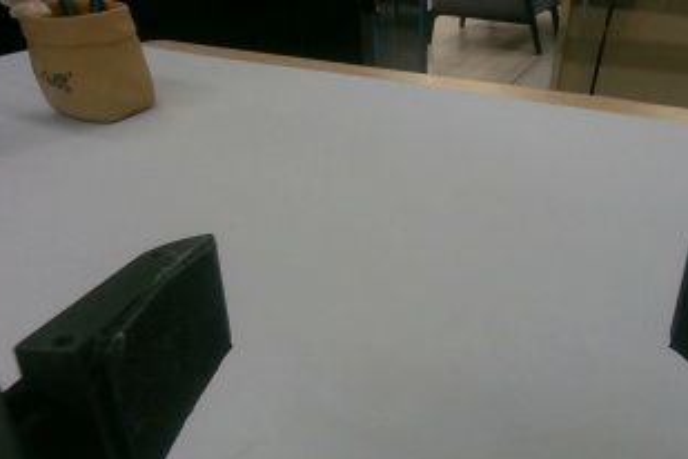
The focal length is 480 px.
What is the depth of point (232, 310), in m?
0.209
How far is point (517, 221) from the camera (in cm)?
26.2
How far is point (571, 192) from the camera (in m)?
0.286
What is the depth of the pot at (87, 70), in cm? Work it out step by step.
Actual size: about 8.0 cm
Opposite edges: (36, 75), (138, 43)
Size in pixels = sqrt((138 - 36)^2 + (75 - 43)^2) = 107 px
Depth = focal length * actual size / size in pixels = 480 * 8.0 / 107 = 35.9 cm
